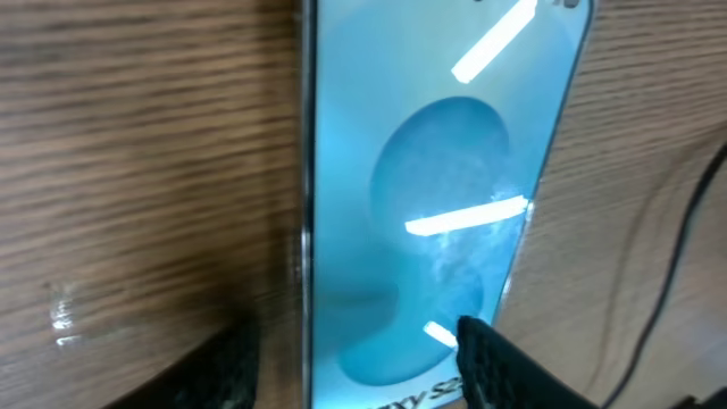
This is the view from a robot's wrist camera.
What depth does the camera see the point at (105, 233) at?
72mm.
Find the distance between the point at (345, 250) and the camera.
The camera is 89mm from the point at (345, 250).
how far away is the point at (233, 348) from the camera in this shot
Somewhere near 77mm.
What depth would a depth sensor at the camera report for the point at (234, 314)?
It's roughly 93mm from the lens.
Nearer to camera: the point at (350, 272), or the point at (659, 142)?
the point at (350, 272)
distance camera the point at (78, 269)
Estimated at 73mm.
Please give distance of the point at (350, 272) from the point at (233, 348).
Just about 32mm.
